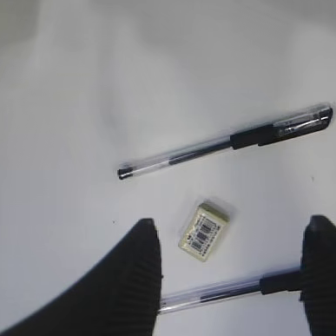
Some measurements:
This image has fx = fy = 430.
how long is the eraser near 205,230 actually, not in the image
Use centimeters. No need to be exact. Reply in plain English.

The longest visible dimension of the eraser near 205,230 is 4 centimeters.

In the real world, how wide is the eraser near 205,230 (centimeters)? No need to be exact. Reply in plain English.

The eraser near 205,230 measures 2 centimeters across.

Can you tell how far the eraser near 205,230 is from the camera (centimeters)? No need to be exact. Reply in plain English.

Along the camera's viewing axis, the eraser near 205,230 is 28 centimeters out.

